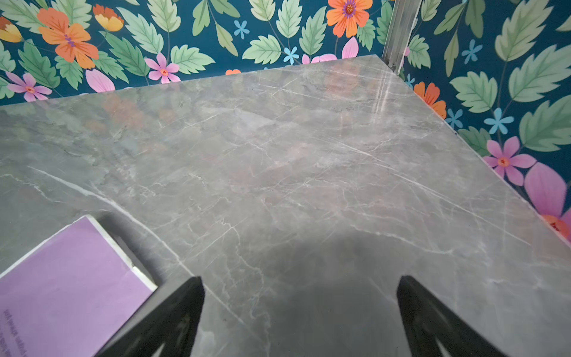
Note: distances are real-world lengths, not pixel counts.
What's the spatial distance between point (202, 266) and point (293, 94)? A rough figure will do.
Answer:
269 mm.
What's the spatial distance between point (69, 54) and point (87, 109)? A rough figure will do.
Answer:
102 mm.
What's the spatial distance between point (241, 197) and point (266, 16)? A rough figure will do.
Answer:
312 mm.
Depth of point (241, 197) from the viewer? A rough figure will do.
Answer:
213 mm.
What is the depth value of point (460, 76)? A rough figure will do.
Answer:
302 mm.
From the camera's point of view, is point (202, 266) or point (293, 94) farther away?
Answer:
Point (293, 94).
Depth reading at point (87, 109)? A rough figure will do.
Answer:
343 mm.
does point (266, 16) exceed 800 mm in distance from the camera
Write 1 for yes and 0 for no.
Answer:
0
